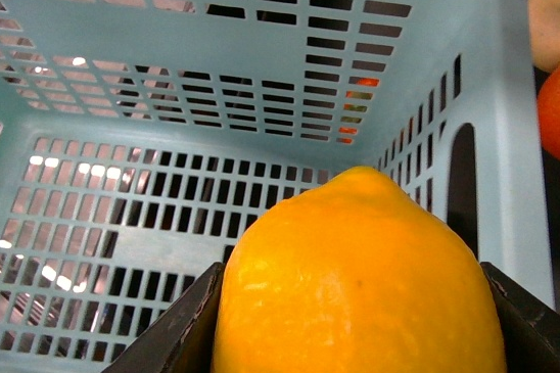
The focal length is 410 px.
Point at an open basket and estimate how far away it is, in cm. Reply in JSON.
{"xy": [245, 142], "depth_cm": 34.9}
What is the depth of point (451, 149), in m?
0.207
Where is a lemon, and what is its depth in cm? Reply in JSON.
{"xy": [362, 317], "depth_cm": 6.6}
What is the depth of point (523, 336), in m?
0.076
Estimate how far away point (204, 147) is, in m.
0.354
